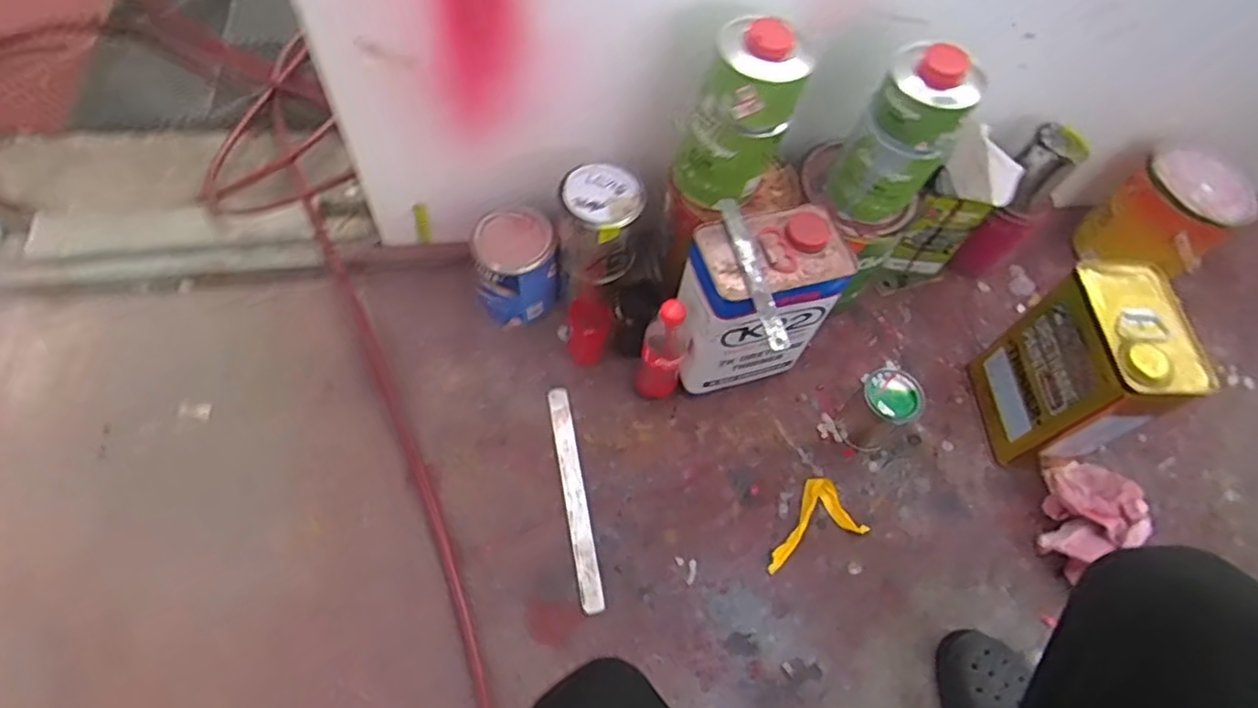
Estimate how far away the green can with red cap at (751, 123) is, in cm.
74.7
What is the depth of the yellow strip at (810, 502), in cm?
84.5
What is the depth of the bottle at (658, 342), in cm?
83.4
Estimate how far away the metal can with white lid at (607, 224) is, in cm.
83.7
